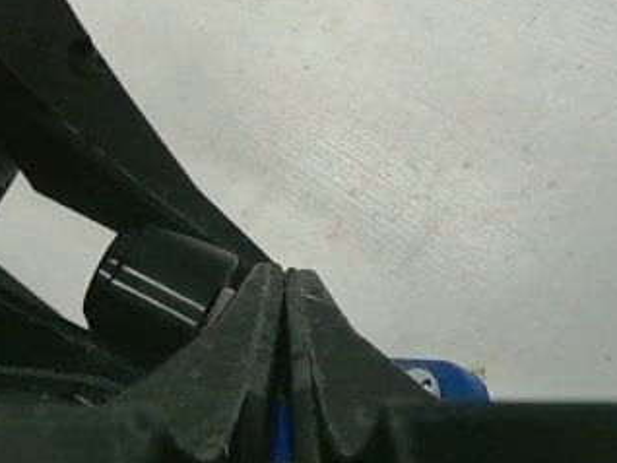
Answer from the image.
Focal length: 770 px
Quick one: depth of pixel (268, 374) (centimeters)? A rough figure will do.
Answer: 10 cm
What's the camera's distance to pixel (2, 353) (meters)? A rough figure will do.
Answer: 0.15 m
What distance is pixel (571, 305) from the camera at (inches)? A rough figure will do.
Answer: 15 in
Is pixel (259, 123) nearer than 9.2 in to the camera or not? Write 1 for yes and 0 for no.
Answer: 0
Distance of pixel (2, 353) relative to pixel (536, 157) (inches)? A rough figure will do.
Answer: 12 in
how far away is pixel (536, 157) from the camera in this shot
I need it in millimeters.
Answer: 391 mm
